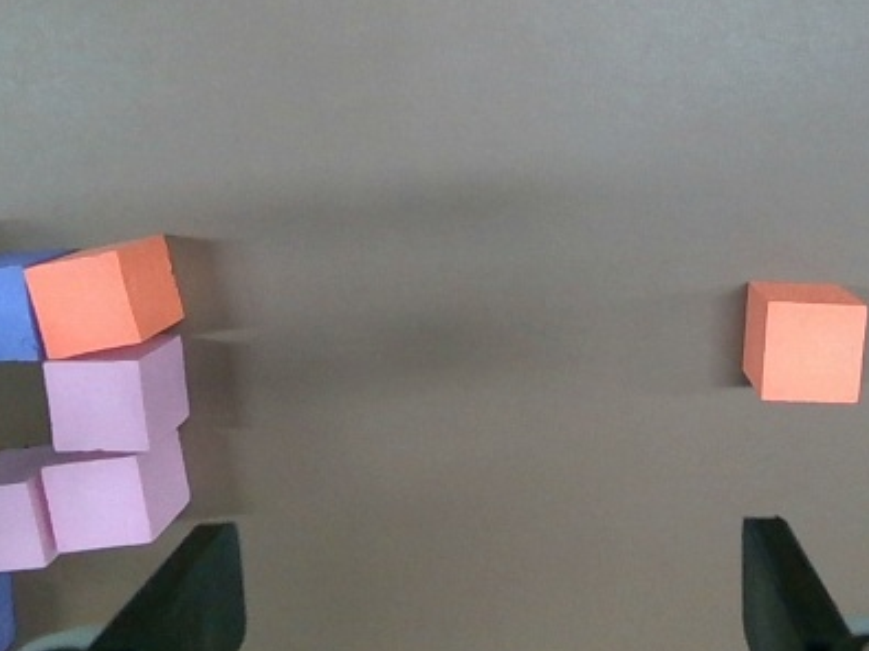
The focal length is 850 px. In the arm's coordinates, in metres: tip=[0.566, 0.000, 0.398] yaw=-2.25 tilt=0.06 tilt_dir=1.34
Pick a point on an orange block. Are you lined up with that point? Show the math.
Orange block: at (801, 357)
Where the gripper would land: (559, 227)
Gap right in the picture ~ 0.147 m
Gap up in the picture ~ -0.070 m
Picture right, in the arm's axes = (cos(yaw), sin(yaw)) = (cos(-2.25), sin(-2.25)) = (-0.628, -0.778)
Picture up, in the arm's axes = (-sin(yaw), cos(yaw)) = (0.778, -0.628)
Move = gap right * picture right + gap up * picture up = 0.147 * (-0.628, -0.778) + (-0.070) * (0.778, -0.628) = (-0.147, -0.070) m
Goal = tip + move = (0.566, 0.000) + (-0.147, -0.070) = (0.419, -0.070) m
Length of the move = sqrt((-0.147)**2 + (-0.070)**2) = 0.163 m
Lined up (within 0.02 m)? 0.163 >= 0.02, so no
